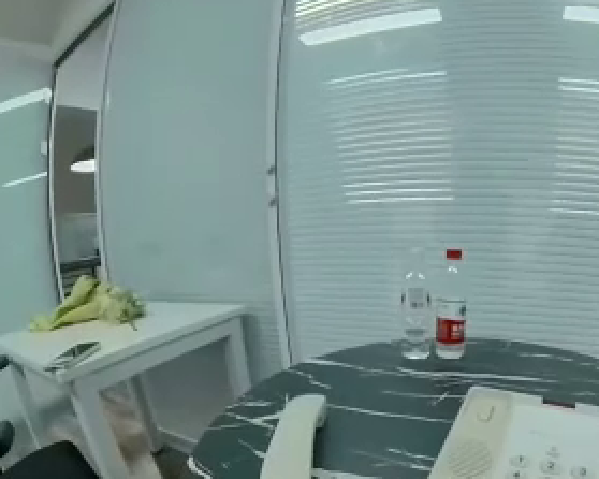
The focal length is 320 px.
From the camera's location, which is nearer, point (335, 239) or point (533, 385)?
point (533, 385)

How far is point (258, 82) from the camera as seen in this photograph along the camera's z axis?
110.2 cm

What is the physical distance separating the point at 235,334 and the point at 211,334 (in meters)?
0.11

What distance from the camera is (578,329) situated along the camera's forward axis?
571mm

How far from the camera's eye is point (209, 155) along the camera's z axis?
122.3cm

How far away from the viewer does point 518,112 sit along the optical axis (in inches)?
26.62

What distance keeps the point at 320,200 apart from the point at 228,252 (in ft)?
1.27

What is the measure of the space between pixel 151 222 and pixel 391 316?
1.07 m

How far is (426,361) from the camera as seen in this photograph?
22.87 inches

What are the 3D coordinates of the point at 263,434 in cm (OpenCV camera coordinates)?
(-6.3, 24.7, 39.1)

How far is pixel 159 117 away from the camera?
139.3 centimetres

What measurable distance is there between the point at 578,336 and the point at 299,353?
0.85 metres

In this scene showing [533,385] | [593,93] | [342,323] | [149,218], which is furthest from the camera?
[149,218]

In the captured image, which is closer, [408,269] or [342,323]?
[408,269]

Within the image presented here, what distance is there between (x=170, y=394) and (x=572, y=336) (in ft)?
5.36

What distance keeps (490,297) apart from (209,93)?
114.8 centimetres

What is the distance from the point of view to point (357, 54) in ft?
3.01

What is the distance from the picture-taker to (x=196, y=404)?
135.7 centimetres

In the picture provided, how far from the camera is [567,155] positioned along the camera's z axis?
0.61 metres

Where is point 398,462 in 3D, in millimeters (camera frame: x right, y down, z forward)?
(92, 238, 283)

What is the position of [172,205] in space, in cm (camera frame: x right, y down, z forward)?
(-48.3, -14.1, 134.5)

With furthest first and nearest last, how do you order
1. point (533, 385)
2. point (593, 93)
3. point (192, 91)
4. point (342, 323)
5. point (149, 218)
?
point (149, 218) > point (192, 91) > point (342, 323) > point (593, 93) > point (533, 385)

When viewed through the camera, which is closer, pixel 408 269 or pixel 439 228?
pixel 408 269
